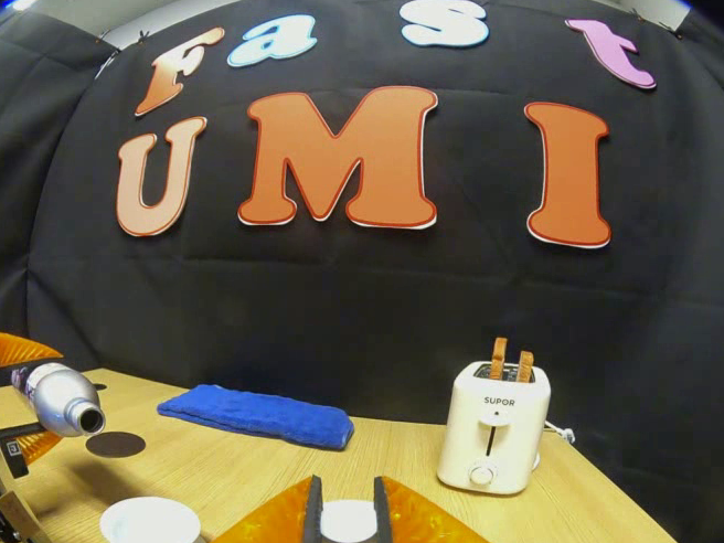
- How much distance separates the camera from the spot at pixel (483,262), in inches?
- Around 21.3 in.
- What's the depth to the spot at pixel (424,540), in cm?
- I'd estimate 7.9 cm.
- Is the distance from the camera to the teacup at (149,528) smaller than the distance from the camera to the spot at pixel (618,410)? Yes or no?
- yes
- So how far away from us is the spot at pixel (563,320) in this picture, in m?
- It's roughly 0.512 m from the lens.
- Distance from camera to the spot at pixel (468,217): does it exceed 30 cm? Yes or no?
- yes
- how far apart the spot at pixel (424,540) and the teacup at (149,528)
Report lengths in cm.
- My estimate is 21.4 cm.
